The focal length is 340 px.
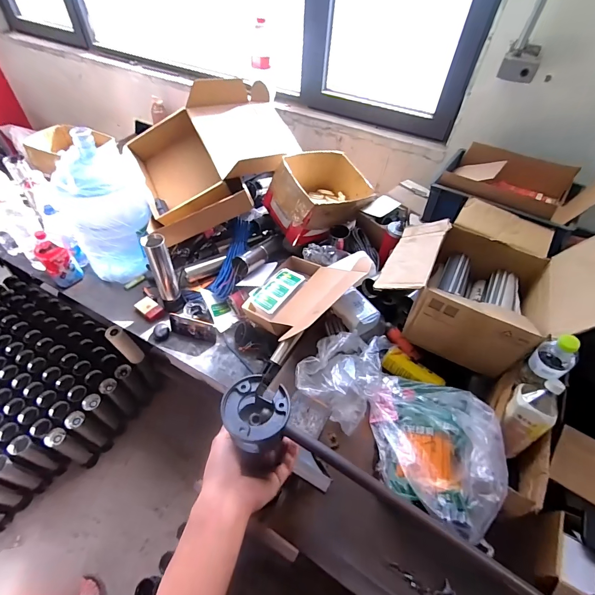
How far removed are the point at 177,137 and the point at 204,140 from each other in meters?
0.135

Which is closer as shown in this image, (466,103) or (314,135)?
(466,103)

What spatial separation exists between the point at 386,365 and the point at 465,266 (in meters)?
0.366

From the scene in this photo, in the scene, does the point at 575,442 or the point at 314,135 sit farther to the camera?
the point at 314,135

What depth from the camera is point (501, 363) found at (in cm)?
81.2

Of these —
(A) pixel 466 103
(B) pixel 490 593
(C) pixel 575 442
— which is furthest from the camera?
(A) pixel 466 103

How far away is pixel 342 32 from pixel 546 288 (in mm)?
1242

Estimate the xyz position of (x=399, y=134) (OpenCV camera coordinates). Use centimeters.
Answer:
(43.9, -69.9, 144.9)

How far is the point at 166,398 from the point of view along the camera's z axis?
5.364ft

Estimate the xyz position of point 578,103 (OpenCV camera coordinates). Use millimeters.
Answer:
(845, -584, 1018)

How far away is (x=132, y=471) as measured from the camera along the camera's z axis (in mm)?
1453

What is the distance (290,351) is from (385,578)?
1.812 feet

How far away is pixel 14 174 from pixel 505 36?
1.892m

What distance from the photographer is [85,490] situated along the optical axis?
4.496 feet

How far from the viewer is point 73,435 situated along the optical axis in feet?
4.210

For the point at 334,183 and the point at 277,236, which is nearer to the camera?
the point at 277,236

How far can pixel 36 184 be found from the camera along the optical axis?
1.200 m

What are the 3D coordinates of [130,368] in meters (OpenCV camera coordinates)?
(-0.708, 0.301, 1.430)

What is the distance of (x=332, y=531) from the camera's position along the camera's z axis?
717mm

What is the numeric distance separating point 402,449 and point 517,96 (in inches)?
46.83

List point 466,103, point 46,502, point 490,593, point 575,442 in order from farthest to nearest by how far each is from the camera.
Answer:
point 46,502
point 466,103
point 575,442
point 490,593

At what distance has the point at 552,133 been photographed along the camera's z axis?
1088 mm

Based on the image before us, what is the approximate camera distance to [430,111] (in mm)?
1338
